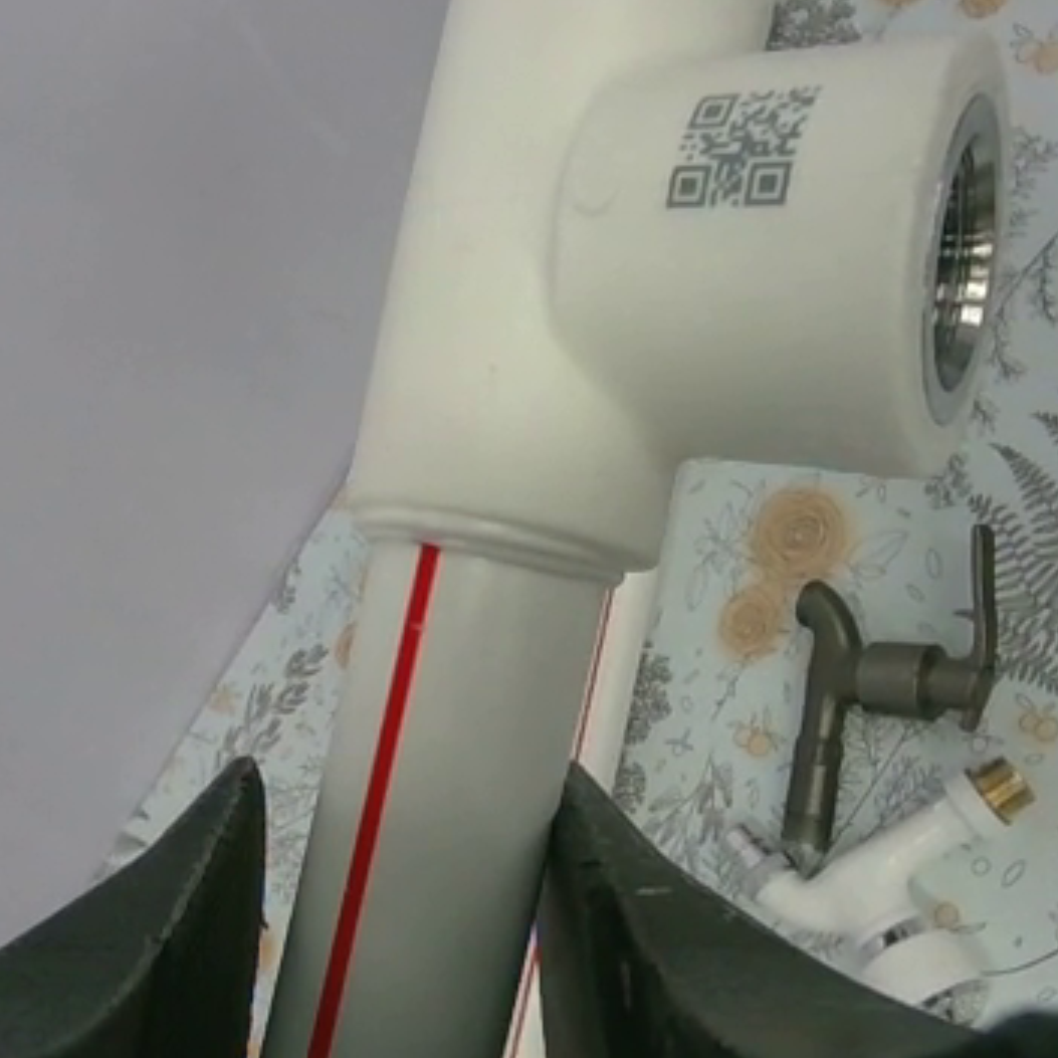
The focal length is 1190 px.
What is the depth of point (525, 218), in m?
0.108
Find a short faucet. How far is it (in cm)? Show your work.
Location: (887, 700)
Opposite edges: (806, 686), (987, 697)
Size in pixels = sqrt((987 - 806)^2 + (697 - 686)^2) = 181 px
Actual size ≈ 6.6 cm
Depth = focal length * actual size / size in pixels = 1190 * 6.6 / 181 = 43.4 cm
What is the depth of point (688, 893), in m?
0.104
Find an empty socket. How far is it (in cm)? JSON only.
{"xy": [812, 212], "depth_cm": 9.2}
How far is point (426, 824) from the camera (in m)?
0.111
